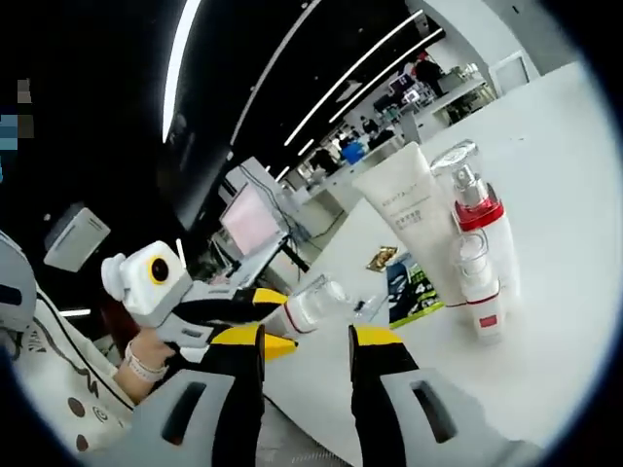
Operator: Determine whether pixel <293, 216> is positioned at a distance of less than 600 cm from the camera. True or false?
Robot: True.
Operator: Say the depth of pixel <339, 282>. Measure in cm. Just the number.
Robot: 46.5
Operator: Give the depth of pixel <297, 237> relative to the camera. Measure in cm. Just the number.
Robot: 422.4
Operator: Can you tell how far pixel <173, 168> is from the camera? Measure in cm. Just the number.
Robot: 74.7
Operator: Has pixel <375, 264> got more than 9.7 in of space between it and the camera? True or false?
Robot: True.
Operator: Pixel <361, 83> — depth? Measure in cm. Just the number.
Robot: 374.5
